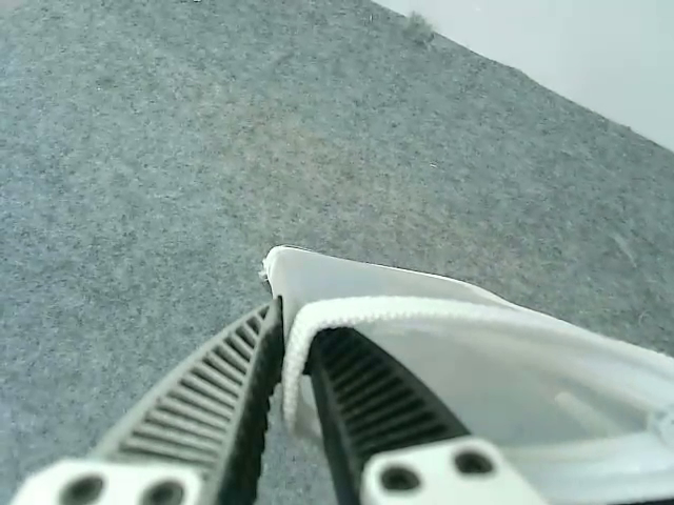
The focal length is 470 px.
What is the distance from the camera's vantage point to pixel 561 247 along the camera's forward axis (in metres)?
0.328

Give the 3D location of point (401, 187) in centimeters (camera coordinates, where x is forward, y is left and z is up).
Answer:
(33.8, -4.6, 4.9)

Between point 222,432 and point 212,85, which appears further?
point 212,85

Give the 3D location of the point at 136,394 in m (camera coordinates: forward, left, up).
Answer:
(0.262, 0.110, -0.076)

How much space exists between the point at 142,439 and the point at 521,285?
27.8cm

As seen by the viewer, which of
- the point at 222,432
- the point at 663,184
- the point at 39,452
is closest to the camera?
the point at 222,432

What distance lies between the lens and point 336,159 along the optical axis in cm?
34.4

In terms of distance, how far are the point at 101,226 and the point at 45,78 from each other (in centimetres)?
14.1

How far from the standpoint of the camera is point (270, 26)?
0.399 m

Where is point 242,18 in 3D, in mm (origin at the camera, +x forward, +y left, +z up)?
(401, 79, 200)

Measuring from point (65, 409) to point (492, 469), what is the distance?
0.831ft

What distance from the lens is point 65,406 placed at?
0.257 meters

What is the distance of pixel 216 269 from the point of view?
0.975 feet

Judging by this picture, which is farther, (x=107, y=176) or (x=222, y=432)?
(x=107, y=176)

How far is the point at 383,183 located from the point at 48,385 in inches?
9.44

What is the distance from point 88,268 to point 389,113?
0.238 m

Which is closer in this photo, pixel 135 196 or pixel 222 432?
pixel 222 432

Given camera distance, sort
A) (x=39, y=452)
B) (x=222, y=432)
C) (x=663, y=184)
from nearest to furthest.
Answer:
(x=222, y=432) → (x=39, y=452) → (x=663, y=184)

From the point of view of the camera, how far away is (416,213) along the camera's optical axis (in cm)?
33.0

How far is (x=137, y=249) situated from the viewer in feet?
0.983

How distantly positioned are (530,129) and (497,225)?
96mm

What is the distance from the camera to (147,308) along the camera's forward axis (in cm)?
28.3

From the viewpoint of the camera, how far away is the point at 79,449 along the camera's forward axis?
25.0 centimetres
